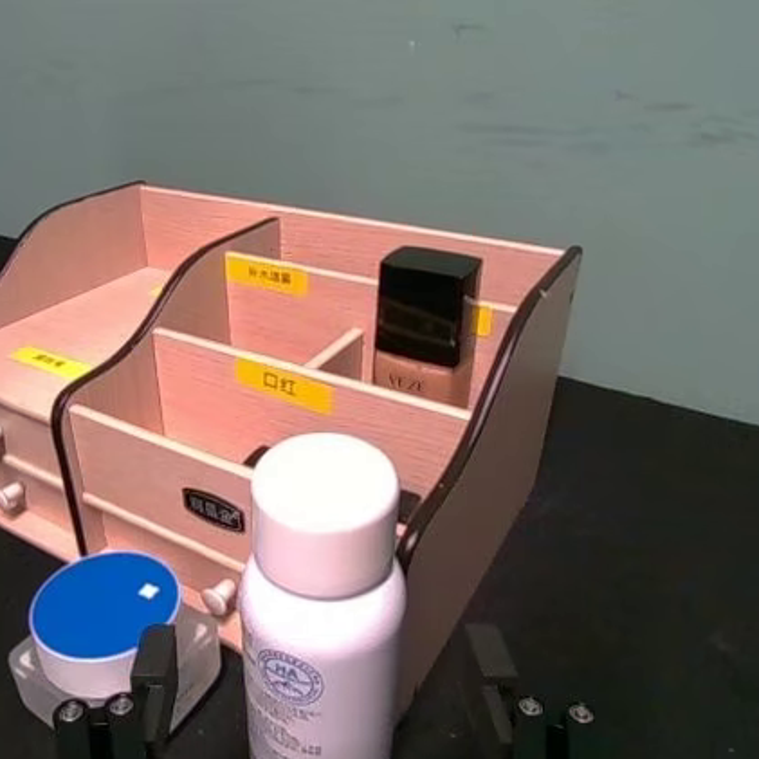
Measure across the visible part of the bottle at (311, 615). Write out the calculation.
True size ≈ 4.1 cm
Opposite edges: (240, 615), (404, 615)
Apparent size = 404 - 240 = 164 px
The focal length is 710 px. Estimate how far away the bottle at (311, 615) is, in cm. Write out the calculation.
Distance from the camera = focal length × true size / apparent size = 710 × 4.1 / 164 = 17.7 cm
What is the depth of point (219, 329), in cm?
37.9
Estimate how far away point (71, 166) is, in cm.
72.1
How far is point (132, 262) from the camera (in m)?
0.465
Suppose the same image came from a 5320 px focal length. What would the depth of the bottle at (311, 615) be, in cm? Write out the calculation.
Distance from the camera = focal length × true size / apparent size = 5320 × 4.1 / 164 = 133.0 cm
